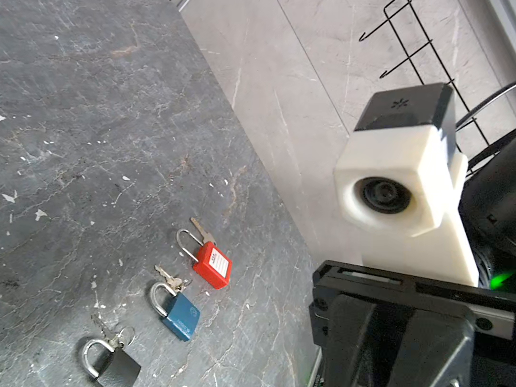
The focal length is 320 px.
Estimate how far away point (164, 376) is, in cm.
30.9
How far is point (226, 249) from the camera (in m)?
0.473
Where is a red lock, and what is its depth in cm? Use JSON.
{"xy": [214, 266], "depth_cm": 40.3}
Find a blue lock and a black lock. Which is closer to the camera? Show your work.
Blue lock: at (182, 315), depth ≈ 33.8 cm
Black lock: at (115, 371), depth ≈ 26.1 cm
Depths: 26.1 < 33.8
Answer: black lock
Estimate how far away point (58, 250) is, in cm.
27.8
